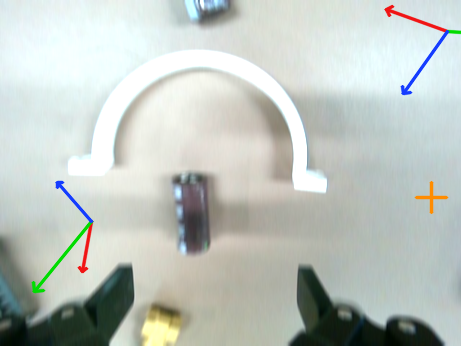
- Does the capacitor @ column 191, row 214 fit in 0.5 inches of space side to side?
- no
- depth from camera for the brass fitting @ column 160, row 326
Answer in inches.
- 10.3 inches, roughly.
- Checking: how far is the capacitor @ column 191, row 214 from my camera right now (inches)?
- Close to 8.6 inches.
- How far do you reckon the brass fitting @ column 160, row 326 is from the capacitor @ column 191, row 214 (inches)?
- It's about 4.9 inches.
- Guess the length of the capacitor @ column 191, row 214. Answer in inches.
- Roughly 2.6 inches at its longest.
